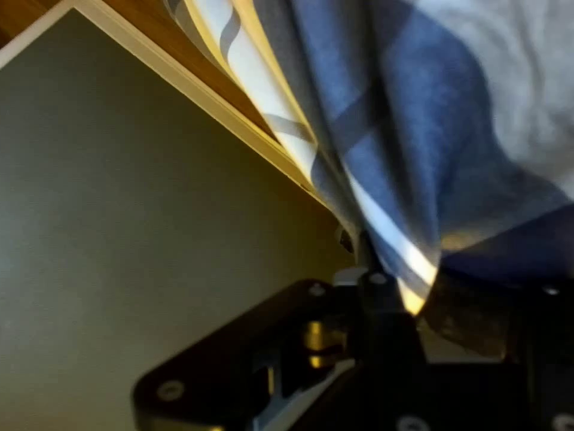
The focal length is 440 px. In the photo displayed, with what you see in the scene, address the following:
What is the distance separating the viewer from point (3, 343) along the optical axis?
4.748 feet

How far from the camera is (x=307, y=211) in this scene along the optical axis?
205.1cm

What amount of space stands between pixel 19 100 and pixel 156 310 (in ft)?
3.072

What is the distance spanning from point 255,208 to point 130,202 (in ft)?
1.685

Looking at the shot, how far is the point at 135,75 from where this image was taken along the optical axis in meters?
1.886

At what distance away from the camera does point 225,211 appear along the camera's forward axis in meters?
1.862

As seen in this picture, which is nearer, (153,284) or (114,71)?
(153,284)

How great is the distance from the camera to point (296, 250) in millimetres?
1943

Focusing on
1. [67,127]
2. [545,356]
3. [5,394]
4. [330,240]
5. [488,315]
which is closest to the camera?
[545,356]

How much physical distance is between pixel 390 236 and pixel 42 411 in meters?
1.662

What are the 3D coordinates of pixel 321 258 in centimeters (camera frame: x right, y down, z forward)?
(15.7, 19.7, 198.7)

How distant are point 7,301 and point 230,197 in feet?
2.879

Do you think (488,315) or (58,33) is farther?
(58,33)

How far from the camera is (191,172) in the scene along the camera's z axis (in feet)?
6.095

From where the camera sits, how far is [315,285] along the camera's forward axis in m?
0.122

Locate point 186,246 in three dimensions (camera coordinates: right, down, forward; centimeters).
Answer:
(-39.5, 12.2, 174.4)

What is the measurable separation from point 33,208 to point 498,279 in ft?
5.738

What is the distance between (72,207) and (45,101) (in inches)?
17.08

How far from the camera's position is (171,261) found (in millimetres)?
1704

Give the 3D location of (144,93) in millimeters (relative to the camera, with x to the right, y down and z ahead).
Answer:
(-600, -516, 1879)

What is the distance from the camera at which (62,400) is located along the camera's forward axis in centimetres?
146.3

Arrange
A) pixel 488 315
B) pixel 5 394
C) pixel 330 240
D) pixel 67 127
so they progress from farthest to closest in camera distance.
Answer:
pixel 330 240 > pixel 67 127 > pixel 5 394 > pixel 488 315

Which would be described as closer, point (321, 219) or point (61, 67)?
point (61, 67)
